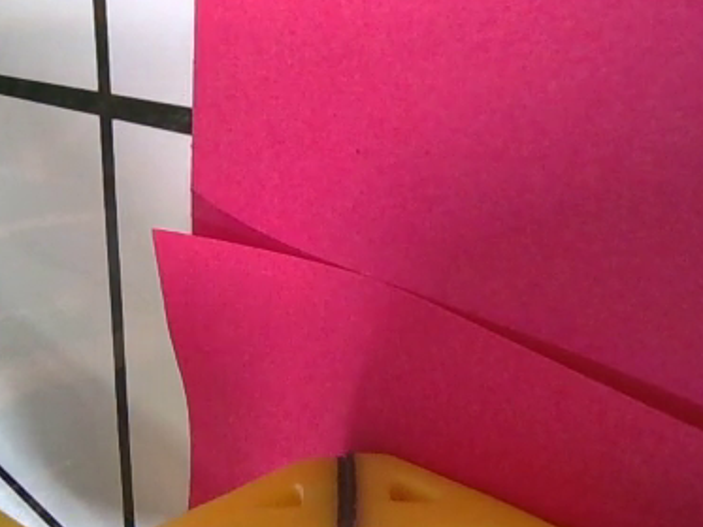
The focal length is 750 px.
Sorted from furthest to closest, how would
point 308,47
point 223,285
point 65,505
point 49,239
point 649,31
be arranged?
point 65,505, point 49,239, point 223,285, point 308,47, point 649,31

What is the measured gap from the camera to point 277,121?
0.303 feet

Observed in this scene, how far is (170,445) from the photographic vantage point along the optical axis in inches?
5.09

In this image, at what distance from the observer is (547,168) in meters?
0.07

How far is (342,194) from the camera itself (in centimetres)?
8.8

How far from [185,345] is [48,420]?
0.07 m

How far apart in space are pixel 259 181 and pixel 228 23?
0.82 inches

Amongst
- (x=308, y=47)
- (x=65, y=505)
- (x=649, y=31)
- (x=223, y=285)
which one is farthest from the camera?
(x=65, y=505)

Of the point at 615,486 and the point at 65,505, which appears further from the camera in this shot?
the point at 65,505

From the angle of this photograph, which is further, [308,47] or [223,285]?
[223,285]

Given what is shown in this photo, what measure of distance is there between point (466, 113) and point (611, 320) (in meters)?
0.02

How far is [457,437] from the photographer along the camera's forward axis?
8.4cm

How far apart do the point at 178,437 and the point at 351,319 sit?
0.05 meters

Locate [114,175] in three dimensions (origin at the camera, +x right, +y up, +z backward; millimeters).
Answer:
(-40, 15, -123)

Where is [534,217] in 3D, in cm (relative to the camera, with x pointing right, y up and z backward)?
(1.8, 0.4, -7.2)

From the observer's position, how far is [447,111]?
7.6cm

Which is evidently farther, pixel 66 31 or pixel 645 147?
pixel 66 31

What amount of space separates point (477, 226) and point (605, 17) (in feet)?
0.08

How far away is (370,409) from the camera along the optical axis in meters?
0.09

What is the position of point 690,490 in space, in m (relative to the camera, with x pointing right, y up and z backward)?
(0.030, -0.020, -0.067)

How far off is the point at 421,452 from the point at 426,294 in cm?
1.9

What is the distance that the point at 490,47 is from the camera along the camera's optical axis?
0.232 feet

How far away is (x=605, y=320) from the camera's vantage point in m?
0.07
